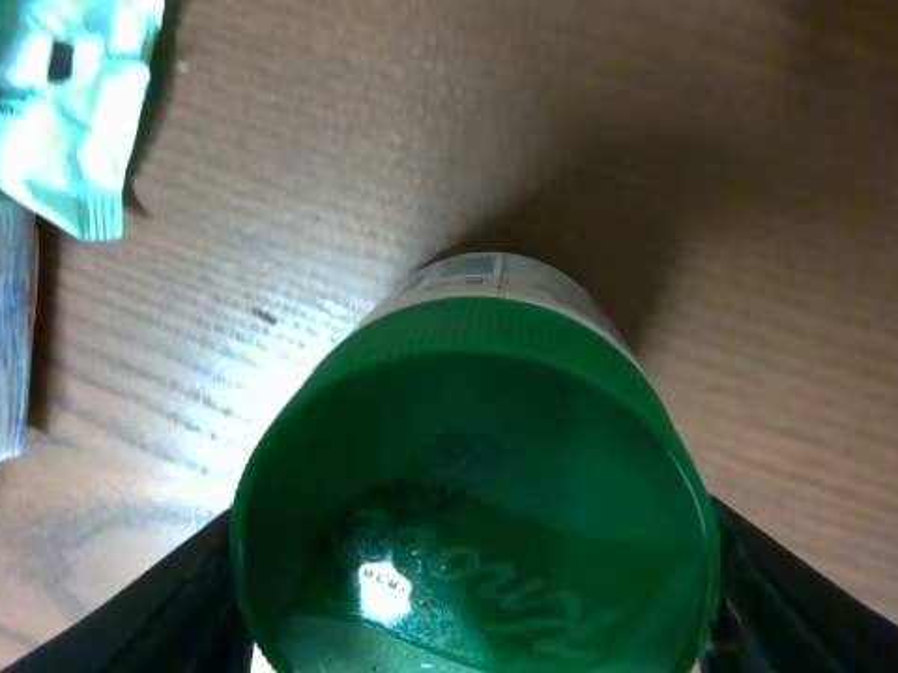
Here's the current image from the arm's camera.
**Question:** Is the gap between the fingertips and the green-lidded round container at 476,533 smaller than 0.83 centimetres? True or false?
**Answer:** false

